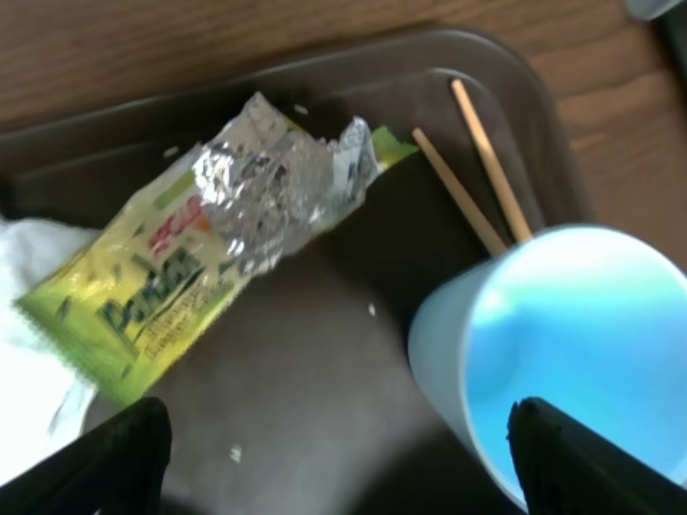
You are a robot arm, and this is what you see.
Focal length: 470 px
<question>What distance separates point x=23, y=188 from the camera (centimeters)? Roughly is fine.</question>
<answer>19 cm</answer>
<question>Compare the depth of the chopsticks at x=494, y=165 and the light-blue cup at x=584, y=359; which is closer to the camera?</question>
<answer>the light-blue cup</answer>
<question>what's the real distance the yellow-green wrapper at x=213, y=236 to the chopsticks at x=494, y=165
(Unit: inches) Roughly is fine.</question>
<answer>5 in</answer>
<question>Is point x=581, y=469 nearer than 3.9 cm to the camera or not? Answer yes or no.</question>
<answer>no</answer>
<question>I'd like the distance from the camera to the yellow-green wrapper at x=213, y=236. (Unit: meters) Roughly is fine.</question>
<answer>0.18 m</answer>
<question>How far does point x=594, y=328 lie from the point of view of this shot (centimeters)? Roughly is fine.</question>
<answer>16 cm</answer>
